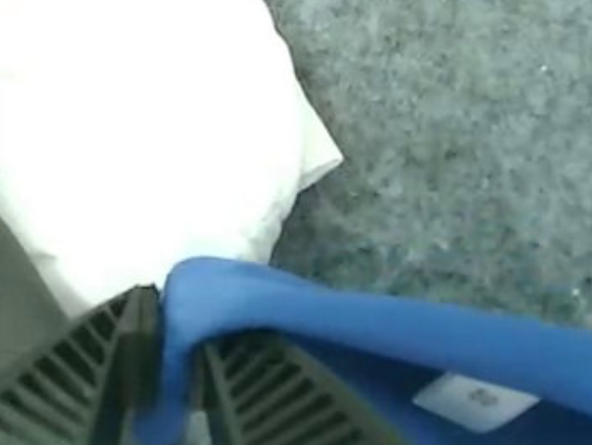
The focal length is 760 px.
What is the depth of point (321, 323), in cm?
11.6
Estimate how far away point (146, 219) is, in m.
0.142
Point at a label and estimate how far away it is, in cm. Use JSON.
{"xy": [475, 405], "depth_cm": 12.9}
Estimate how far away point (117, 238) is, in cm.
14.2
